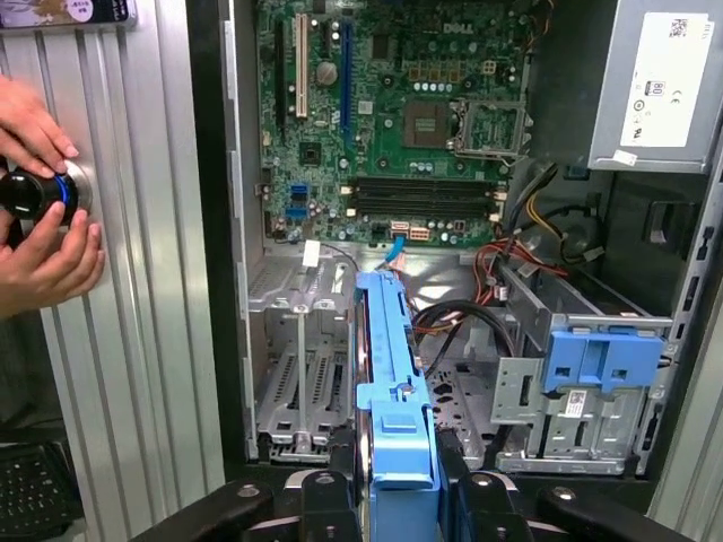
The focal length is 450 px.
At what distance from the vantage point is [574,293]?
39.4 centimetres

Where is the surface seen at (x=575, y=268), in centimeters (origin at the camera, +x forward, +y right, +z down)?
(46.0, 22.2, -0.9)

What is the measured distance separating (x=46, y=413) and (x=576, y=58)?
6.555 feet

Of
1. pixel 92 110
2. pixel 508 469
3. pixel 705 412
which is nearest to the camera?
pixel 508 469

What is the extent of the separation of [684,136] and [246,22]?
34.0cm

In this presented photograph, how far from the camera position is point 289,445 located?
378 mm

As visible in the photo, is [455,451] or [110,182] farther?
[110,182]

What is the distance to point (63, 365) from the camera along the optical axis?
1.780 ft

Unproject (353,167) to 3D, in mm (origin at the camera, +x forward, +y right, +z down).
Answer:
(441, -8, -107)

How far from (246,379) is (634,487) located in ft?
1.074

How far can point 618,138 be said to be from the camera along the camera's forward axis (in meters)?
0.292

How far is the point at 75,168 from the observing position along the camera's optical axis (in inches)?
18.18

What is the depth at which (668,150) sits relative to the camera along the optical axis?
29.3cm

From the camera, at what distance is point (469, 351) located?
0.456 metres

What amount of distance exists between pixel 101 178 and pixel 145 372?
233mm

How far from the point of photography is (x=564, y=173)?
44.7 centimetres

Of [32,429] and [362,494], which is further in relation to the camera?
[32,429]
